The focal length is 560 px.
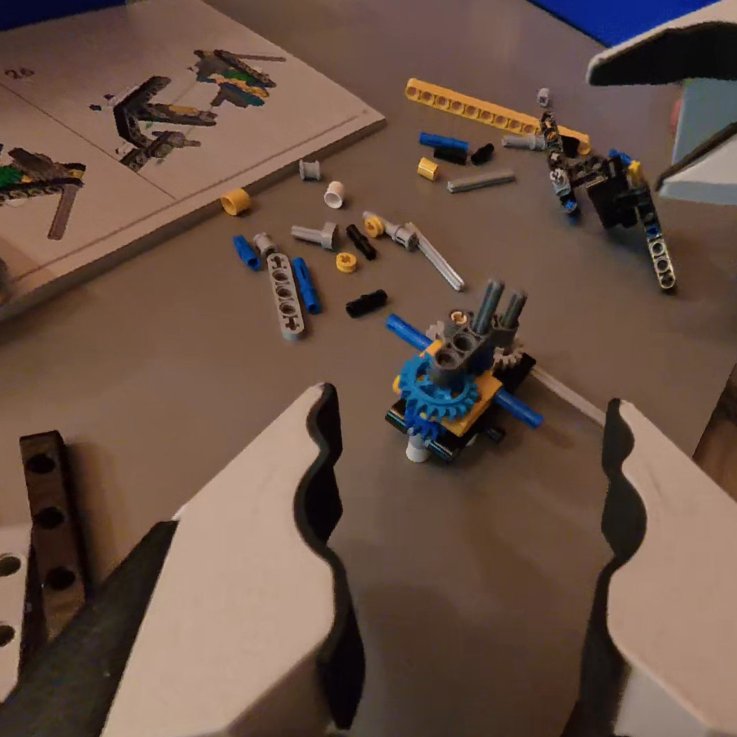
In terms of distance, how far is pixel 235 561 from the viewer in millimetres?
86

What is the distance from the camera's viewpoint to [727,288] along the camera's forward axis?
25.7 centimetres

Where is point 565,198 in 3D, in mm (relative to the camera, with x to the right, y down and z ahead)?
(96, -78, 265)

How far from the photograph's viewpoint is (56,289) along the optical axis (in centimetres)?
20.6

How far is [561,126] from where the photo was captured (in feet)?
1.04

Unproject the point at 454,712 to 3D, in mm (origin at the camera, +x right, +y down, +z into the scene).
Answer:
(22, 88, 130)

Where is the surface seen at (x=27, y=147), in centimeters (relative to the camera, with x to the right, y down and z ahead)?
(-11.4, -7.4, 24.4)

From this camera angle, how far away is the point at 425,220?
0.26 meters

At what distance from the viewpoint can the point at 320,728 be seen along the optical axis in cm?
6.7

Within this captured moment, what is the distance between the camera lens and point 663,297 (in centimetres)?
24.7

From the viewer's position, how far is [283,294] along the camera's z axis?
21.7cm

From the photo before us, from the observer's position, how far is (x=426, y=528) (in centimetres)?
16.3

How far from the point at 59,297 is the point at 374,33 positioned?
0.820 ft
